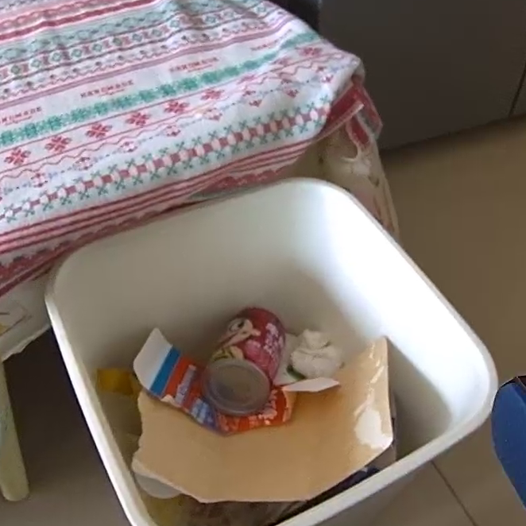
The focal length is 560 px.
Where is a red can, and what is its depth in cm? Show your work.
Location: (241, 371)
Opposite edges: (214, 351), (278, 373)
Span in the image = sqrt((278 - 214)**2 + (373 - 351)**2) = 68 px
Physical span ~ 4.9 cm
Distance = focal length * physical span / span in the image = 560 * 4.9 / 68 = 40.4 cm
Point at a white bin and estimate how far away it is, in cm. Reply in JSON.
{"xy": [298, 249], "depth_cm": 43.8}
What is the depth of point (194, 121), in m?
0.355
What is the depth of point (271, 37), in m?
0.456
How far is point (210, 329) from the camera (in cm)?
45.9
